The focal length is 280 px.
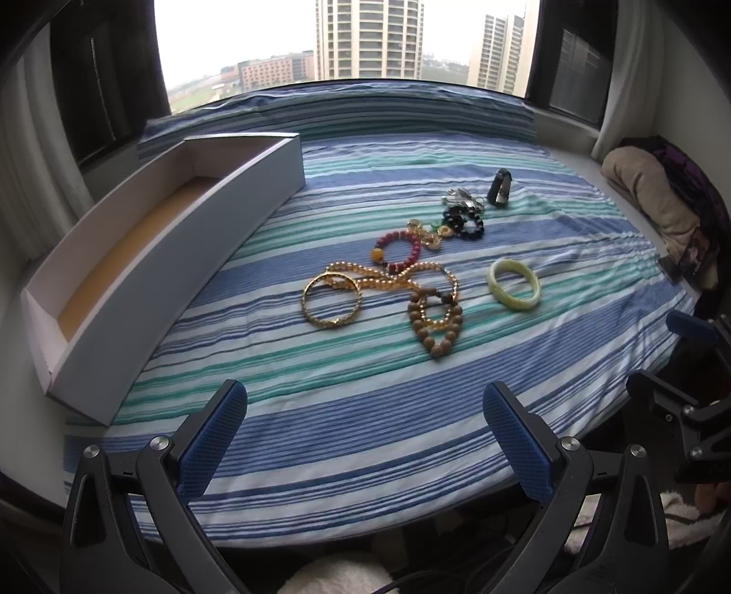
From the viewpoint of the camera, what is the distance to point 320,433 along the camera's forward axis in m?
0.225

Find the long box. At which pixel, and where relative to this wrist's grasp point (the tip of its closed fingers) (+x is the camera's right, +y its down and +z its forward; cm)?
[150,255], offset (-21.9, -8.3, 9.7)

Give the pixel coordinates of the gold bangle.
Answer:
[331,299]

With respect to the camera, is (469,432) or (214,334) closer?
(469,432)

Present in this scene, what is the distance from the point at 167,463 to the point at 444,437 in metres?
0.222

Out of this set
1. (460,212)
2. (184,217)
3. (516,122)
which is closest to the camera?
(184,217)

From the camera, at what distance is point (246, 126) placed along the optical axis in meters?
0.553

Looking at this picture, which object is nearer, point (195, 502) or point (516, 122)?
point (195, 502)

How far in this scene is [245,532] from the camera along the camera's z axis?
0.163 meters

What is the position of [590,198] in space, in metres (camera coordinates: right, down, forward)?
(0.594, -0.270, 0.521)

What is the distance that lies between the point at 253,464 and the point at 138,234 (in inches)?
18.63

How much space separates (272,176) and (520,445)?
427 mm

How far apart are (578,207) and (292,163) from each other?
61.6 centimetres

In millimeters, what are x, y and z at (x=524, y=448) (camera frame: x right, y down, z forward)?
(54, 49, 74)

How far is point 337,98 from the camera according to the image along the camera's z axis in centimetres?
57.1

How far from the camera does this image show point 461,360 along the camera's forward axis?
0.270 m

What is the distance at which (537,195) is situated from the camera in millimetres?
463

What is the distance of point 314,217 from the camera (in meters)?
0.410

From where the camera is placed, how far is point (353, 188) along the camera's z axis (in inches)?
18.21
